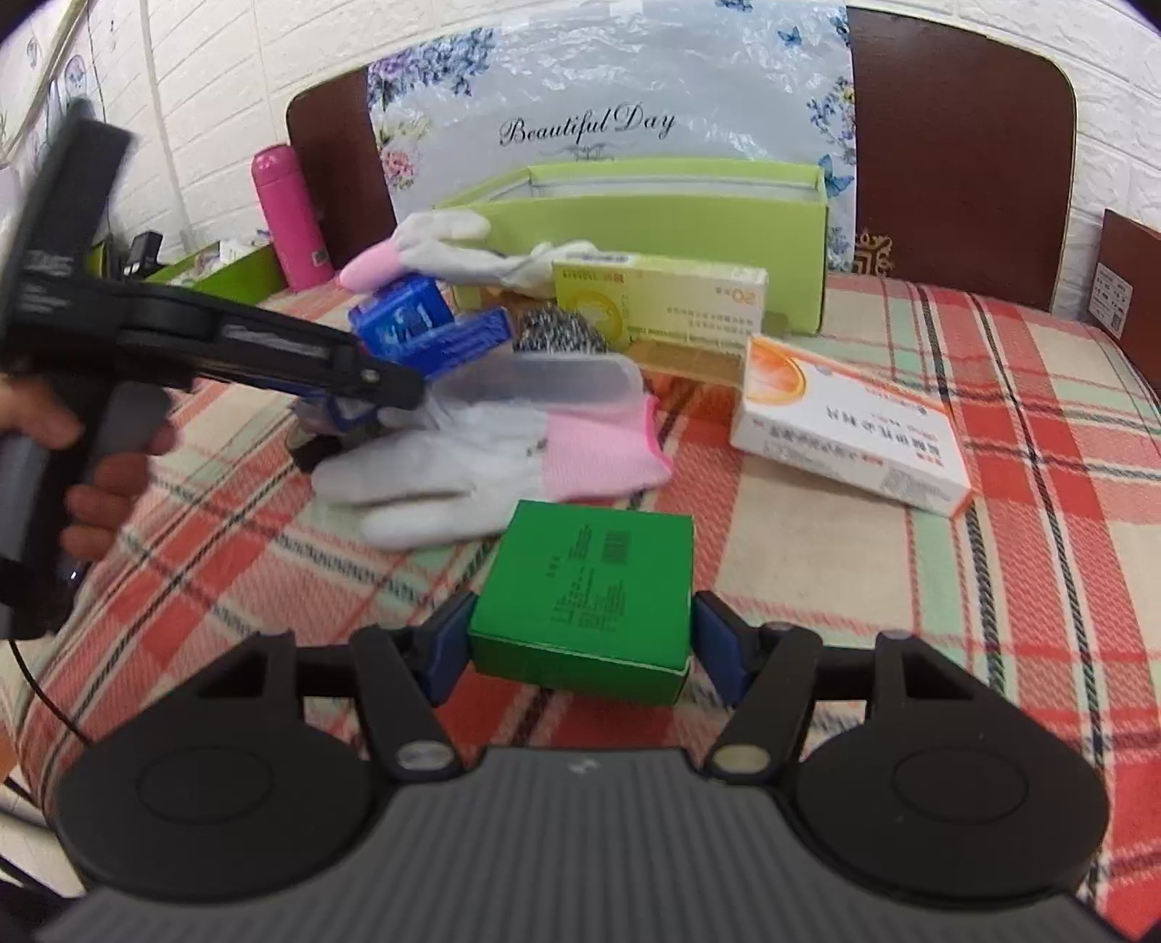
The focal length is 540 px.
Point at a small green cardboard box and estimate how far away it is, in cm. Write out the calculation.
Location: (592, 588)
Edges: (482, 591), (691, 612)
Size in pixels = sqrt((691 - 482)**2 + (612 - 591)**2) = 210 px
Real size ~ 4.9 cm
Distance = focal length * real size / size in pixels = 540 * 4.9 / 210 = 12.6 cm
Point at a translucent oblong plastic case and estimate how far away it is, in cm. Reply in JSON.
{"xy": [538, 381], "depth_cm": 27.0}
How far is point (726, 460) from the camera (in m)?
0.242
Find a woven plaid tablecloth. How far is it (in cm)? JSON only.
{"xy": [980, 581], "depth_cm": 16.9}
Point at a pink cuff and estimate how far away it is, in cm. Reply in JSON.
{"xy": [596, 456], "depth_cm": 24.6}
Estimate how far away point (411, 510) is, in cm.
22.9
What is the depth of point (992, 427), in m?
0.234
